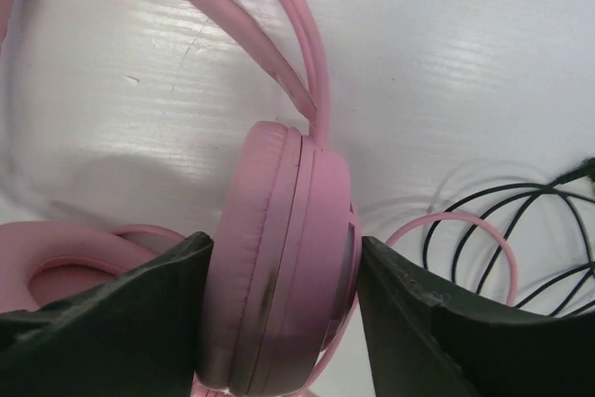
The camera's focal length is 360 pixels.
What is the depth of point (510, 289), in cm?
22.8
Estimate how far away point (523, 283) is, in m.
0.228
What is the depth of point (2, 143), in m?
0.175
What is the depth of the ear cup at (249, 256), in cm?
10.9
